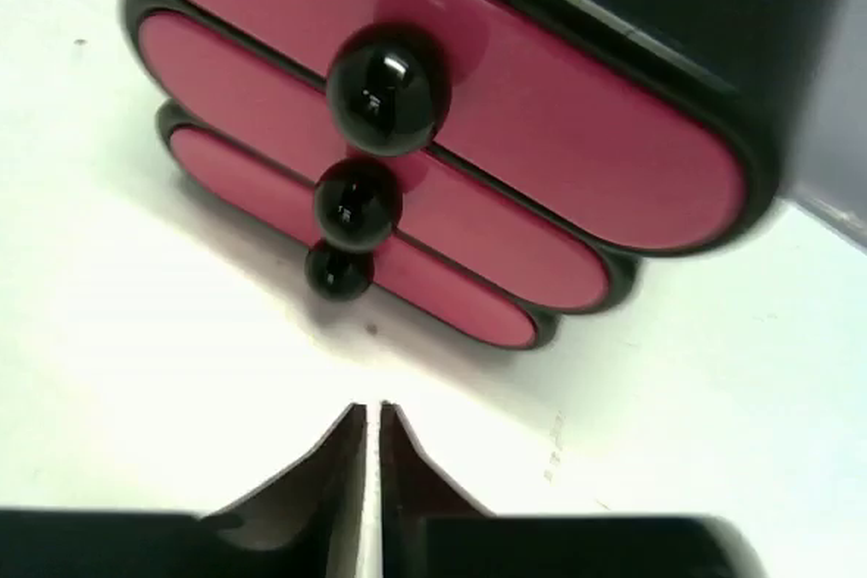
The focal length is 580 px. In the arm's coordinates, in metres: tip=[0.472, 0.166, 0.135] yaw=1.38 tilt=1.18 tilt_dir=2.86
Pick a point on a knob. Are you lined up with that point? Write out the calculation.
Knob: pixel (388, 81)
Going straight down, the gripper lands at: (330, 464)
Error right in the image ≈ -0.004 m
Error up in the image ≈ 0.068 m
Image right, in the arm's axes = (cos(yaw), sin(yaw)) = (cos(1.38), sin(1.38)) = (0.190, 0.982)
Image up, in the arm's axes = (-sin(yaw), cos(yaw)) = (-0.982, 0.190)
Move = error right · image right + error up · image up = -0.004 · (0.190, 0.982) + 0.068 · (-0.982, 0.190) = (-0.068, 0.009) m
Goal = tip + move = (0.472, 0.166) + (-0.068, 0.009) = (0.404, 0.175) m
Distance to move = √((-0.068)² + 0.009²) = 0.069 m
Lined up (within 0.02 m)? 0.069 ≥ 0.02, so no
